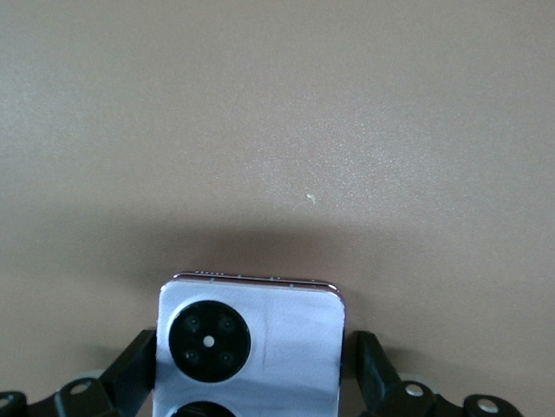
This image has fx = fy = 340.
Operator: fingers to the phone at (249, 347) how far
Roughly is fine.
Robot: 4 cm
